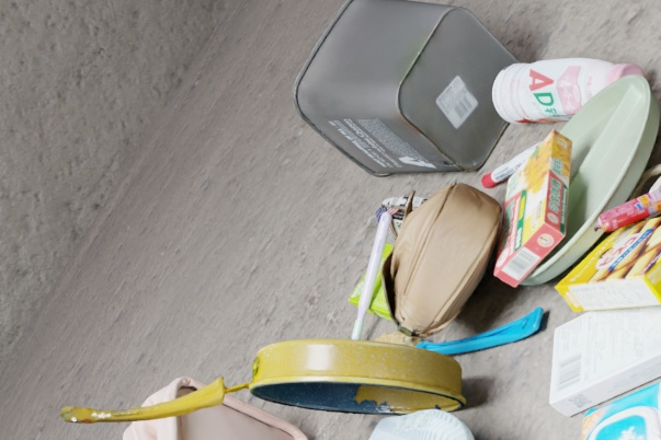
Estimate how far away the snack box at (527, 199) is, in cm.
94.4
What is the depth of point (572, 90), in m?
1.048
